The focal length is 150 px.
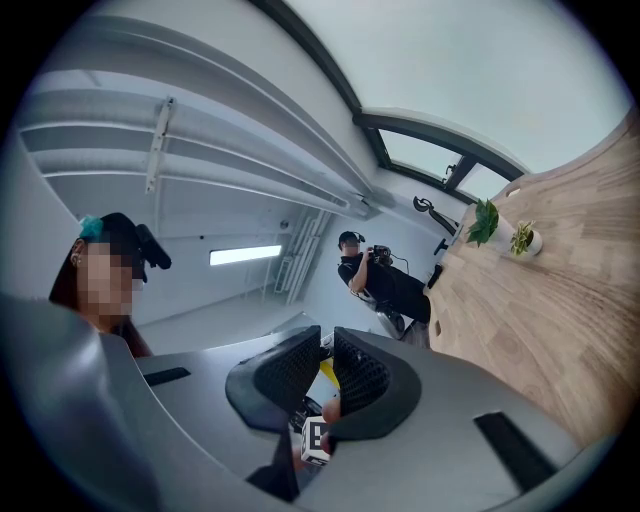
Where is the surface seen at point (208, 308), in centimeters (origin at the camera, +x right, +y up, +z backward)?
(-248.3, -113.7, -261.8)

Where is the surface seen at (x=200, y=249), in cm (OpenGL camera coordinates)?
(-196.0, 7.8, -196.0)

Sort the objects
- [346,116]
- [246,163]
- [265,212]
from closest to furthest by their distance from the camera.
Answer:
[346,116]
[246,163]
[265,212]

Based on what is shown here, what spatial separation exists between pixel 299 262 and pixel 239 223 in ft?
5.245

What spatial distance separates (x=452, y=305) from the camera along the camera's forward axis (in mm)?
553

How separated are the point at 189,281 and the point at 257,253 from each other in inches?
51.06

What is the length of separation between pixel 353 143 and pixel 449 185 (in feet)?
3.769

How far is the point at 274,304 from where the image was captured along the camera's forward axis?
363.8cm

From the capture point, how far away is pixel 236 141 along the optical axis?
0.644 metres

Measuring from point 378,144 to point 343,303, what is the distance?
3.136 metres

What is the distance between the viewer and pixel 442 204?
4.789ft

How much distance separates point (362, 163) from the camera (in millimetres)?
1428

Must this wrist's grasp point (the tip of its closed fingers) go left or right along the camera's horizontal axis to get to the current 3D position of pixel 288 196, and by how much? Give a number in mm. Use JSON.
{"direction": "left", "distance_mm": 310}

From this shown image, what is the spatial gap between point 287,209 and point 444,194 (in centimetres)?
267.9

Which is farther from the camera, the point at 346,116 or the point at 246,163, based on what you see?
the point at 246,163

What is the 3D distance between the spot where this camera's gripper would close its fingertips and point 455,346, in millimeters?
568

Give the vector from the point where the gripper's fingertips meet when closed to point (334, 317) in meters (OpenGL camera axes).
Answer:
(0.204, -1.517, -3.501)

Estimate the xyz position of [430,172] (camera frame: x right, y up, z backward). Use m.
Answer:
(1.183, 0.936, -1.405)

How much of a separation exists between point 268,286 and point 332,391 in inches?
115.97

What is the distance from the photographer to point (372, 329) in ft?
10.327

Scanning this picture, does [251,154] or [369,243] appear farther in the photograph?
[369,243]

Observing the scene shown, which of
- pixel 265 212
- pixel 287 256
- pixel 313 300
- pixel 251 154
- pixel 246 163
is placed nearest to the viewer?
pixel 251 154

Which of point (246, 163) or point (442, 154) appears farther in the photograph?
point (246, 163)

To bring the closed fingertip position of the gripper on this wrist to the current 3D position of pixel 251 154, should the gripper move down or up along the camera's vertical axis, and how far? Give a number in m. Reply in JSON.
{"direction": "up", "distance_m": 0.662}

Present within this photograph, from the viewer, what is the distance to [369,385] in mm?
63

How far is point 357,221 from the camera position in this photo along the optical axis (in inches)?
122.75

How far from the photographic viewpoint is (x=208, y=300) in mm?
2466
